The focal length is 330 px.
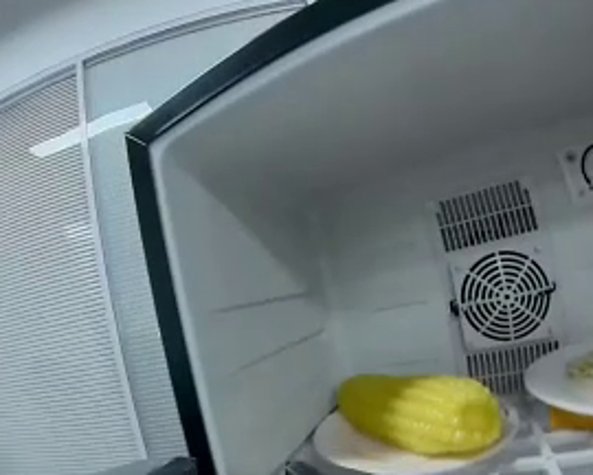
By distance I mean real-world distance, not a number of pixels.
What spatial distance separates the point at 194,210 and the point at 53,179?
4.780ft

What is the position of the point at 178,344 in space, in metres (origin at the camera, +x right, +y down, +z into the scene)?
(-0.069, 0.062, 0.180)

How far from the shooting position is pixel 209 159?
0.691ft

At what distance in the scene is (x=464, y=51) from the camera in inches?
6.50

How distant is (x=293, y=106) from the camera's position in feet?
0.613

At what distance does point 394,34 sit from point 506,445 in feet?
0.759

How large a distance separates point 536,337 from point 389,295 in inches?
5.63

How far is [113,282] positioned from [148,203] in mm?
1163

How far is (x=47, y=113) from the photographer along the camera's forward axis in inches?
51.49

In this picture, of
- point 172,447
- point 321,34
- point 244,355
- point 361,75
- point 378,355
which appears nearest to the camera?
point 321,34

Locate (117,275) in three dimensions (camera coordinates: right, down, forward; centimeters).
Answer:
(-69.6, 13.4, 116.9)

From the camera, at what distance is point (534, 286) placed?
0.269 m

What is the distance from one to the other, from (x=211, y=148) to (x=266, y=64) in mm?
63

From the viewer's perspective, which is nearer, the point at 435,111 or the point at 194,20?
the point at 435,111

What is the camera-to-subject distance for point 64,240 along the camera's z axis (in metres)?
1.187

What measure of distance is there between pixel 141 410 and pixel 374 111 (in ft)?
4.248

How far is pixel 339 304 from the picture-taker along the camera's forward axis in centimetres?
35.1

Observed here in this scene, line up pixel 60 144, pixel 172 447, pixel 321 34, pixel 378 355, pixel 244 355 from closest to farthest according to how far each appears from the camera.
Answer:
pixel 321 34 < pixel 244 355 < pixel 378 355 < pixel 172 447 < pixel 60 144

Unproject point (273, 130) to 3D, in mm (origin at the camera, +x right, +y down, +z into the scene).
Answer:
(-13, -66, 205)

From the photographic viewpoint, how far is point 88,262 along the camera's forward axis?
1.174 metres

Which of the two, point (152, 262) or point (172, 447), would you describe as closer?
point (152, 262)

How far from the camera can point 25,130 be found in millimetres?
1286

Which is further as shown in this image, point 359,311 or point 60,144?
point 60,144
